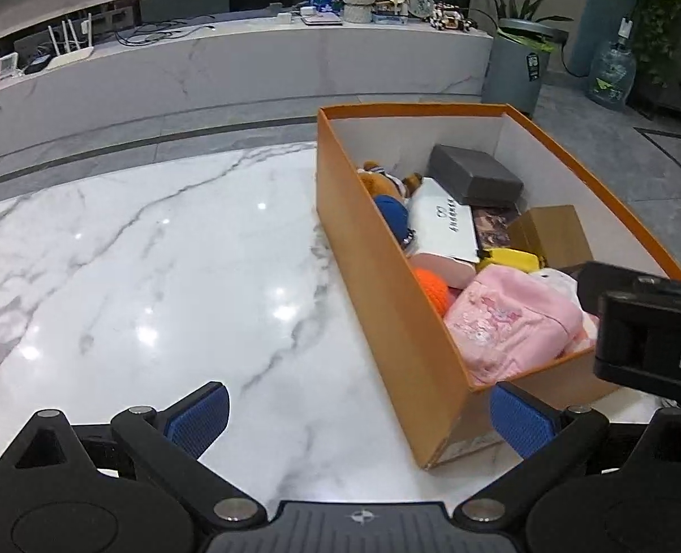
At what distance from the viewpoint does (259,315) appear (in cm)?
34.2

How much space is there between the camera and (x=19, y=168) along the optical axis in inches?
48.93

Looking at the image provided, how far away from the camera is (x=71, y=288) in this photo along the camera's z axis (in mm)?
351

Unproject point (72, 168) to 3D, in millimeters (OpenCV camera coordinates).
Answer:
(-928, -375, 1222)

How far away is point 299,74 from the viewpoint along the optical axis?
1521 mm

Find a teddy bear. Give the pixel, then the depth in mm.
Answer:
(386, 182), 341 mm

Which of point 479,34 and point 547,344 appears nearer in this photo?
point 547,344

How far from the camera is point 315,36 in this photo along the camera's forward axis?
4.666ft

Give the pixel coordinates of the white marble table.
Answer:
(105, 269)

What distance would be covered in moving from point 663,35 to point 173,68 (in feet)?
8.414

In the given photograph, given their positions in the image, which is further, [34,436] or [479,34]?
[479,34]

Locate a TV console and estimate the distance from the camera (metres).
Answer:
(189, 72), 1.392 metres

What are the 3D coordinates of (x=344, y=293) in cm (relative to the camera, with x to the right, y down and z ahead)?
(0.3, 1.4, 36.2)

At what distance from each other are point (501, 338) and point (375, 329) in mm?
90

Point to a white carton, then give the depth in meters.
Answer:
(445, 222), 0.357 meters

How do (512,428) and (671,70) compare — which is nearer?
(512,428)

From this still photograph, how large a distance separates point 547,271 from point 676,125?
2912 mm

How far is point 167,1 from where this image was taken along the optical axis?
1.396m

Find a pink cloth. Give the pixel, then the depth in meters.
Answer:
[512, 326], 0.244 meters

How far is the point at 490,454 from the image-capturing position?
0.264 meters

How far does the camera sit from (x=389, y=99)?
164.0cm

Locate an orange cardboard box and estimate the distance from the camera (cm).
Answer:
[360, 224], 29.1 cm

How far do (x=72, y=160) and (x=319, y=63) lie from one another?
99.7 cm
